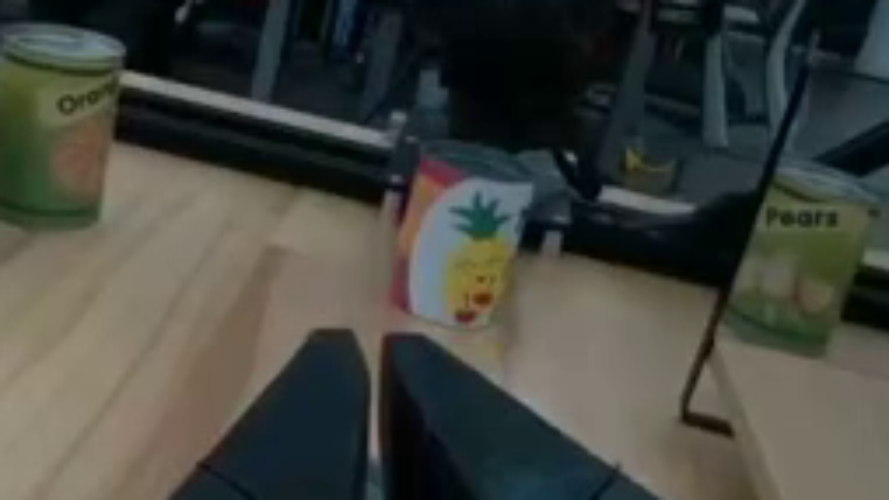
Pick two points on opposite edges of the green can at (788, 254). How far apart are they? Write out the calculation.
Physical size ~ 6.2 cm
Edges: (749, 241), (855, 278)
Size in pixels = sqrt((855 - 749)**2 + (278 - 241)**2) = 112 px
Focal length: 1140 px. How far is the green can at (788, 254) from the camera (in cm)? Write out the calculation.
Depth = focal length * physical size / size in pixels = 1140 * 6.2 / 112 = 63.1 cm
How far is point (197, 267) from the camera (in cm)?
61.9
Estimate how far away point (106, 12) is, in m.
3.538
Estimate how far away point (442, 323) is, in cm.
60.2
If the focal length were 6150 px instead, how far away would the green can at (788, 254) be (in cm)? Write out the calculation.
Depth = focal length * physical size / size in pixels = 6150 * 6.2 / 112 = 340.4 cm
